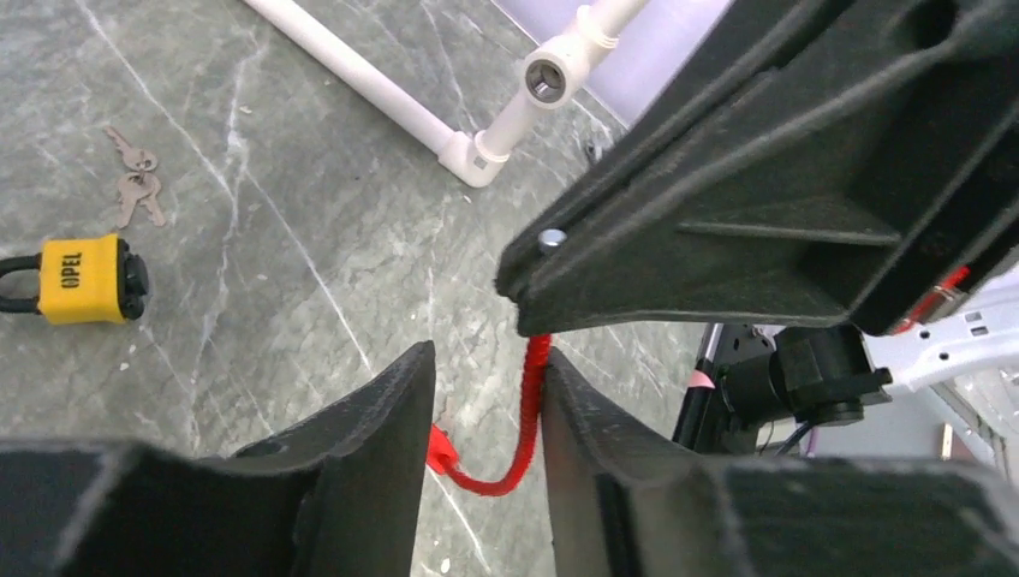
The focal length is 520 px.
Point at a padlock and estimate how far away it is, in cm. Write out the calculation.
Location: (94, 277)
Edge pixels: (73, 239), (75, 322)
Apparent span = sqrt((75 - 73)^2 + (322 - 239)^2) = 83 px
Actual span ≈ 4.6 cm
Depth = focal length * actual span / apparent span = 520 * 4.6 / 83 = 28.8 cm
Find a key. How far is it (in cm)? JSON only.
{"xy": [139, 159], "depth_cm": 33.9}
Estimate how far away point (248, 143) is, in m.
0.383
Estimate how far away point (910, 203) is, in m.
0.101
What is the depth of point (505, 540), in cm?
36.0
